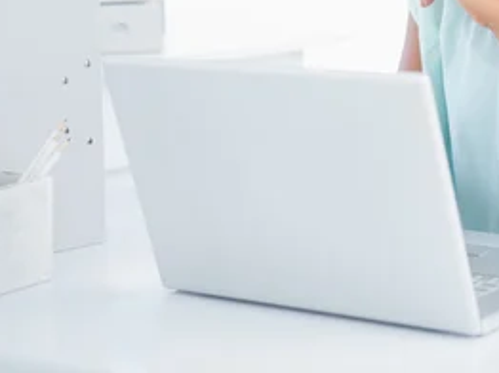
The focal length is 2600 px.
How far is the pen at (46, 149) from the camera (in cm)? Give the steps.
Edges: (66, 121), (22, 182)
Real size across the line of sight ≈ 7.8 cm
Size in the image = √((66 − 22)² + (182 − 121)²) = 75 px
Distance from the camera = focal length × real size ÷ size in the image = 2600 × 7.8 ÷ 75 = 270.4 cm
